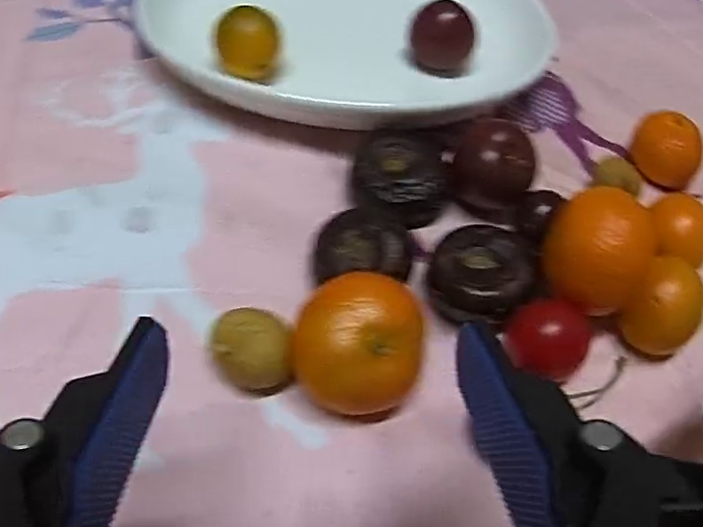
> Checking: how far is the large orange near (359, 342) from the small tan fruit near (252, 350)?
0.034m
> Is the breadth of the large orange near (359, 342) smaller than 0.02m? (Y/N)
N
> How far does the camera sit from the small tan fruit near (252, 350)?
0.161m
